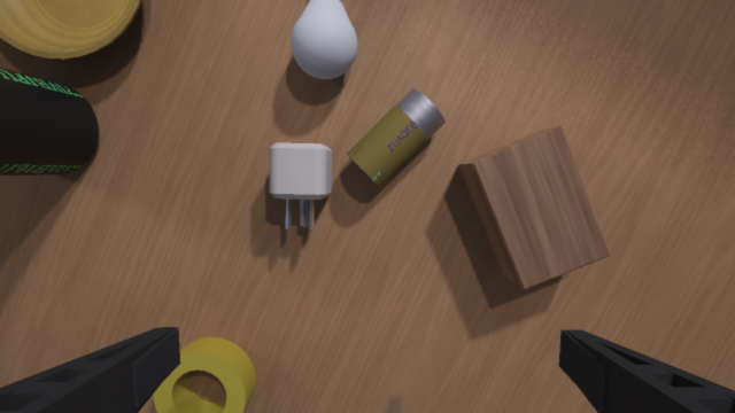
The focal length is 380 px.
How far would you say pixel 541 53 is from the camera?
0.213 meters

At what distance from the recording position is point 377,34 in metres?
0.214

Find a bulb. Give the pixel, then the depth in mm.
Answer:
[324,39], 182 mm

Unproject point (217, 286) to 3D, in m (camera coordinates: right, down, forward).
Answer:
(-0.092, 0.049, 0.231)

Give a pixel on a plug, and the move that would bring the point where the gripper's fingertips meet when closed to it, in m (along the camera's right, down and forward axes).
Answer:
(300, 177), offset (-0.034, -0.050, 0.095)

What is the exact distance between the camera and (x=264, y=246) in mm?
228

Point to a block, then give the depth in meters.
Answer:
(535, 208), 0.188 meters

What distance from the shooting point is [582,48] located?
21.2cm

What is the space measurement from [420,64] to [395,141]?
5.4 centimetres

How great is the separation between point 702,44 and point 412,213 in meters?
0.187

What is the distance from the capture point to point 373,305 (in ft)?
0.753

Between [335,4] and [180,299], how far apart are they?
19.2 cm

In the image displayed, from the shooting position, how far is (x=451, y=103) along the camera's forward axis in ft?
0.712

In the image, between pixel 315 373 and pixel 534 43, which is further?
pixel 315 373

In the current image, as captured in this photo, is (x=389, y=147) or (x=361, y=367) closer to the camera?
(x=389, y=147)

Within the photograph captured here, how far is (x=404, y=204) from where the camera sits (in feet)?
0.732

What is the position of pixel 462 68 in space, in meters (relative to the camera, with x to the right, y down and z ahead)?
(0.054, -0.079, 0.215)

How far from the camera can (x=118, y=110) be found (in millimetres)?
222

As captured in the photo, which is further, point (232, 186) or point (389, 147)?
point (232, 186)

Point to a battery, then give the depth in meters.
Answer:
(396,137), 0.194 meters

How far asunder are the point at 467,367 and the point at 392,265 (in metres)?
0.079
